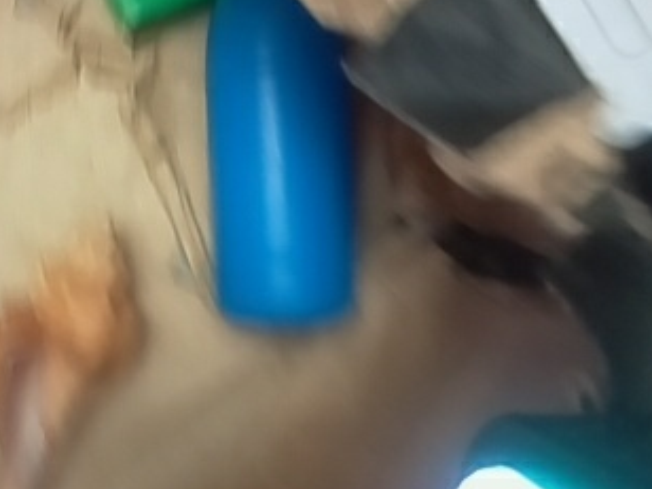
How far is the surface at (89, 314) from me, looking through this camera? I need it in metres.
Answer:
I'd say 0.165 m.
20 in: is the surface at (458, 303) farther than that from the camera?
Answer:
no
